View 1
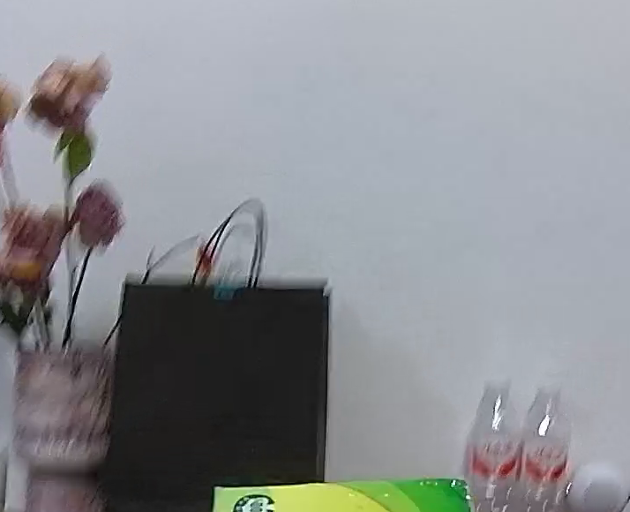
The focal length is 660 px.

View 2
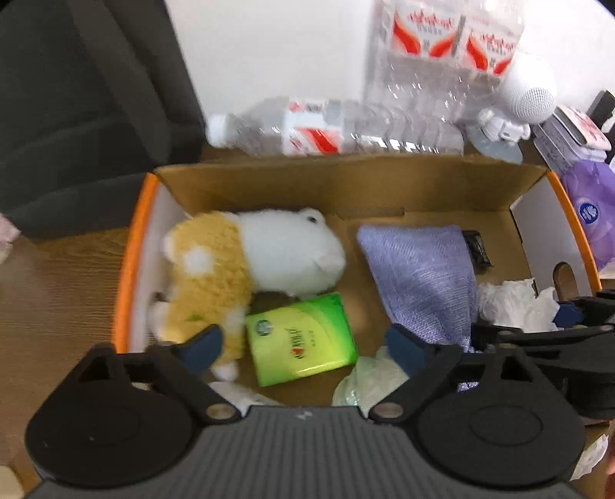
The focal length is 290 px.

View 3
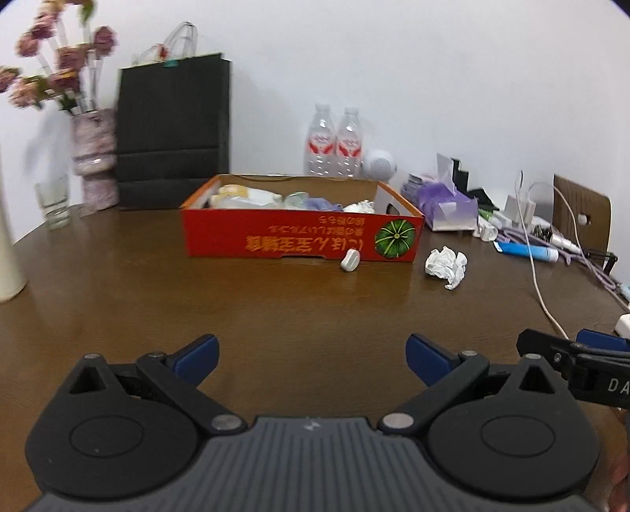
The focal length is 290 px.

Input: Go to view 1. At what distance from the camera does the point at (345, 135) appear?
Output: Relative to the camera, the point at (345, 135) sits at a depth of 88.1 cm.
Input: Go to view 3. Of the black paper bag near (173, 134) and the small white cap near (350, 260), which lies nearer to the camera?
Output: Out of the black paper bag near (173, 134) and the small white cap near (350, 260), closest to the camera is the small white cap.
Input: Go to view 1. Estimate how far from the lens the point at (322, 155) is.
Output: Seen from the camera, the point at (322, 155) lies at a depth of 87.9 cm.
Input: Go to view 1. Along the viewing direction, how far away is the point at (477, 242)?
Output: Looking through the camera, the point at (477, 242) is about 84.2 cm away.
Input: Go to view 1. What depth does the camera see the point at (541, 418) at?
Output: The depth of the point at (541, 418) is 76.1 cm.
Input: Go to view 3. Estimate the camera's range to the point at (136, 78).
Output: In camera coordinates, the point at (136, 78) has a depth of 44.5 cm.
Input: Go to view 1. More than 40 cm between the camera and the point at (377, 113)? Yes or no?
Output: Yes
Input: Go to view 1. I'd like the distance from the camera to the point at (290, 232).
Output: The point at (290, 232) is at a depth of 86.6 cm.
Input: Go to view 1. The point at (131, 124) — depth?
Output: Judging by eye, the point at (131, 124) is 91.2 cm from the camera.
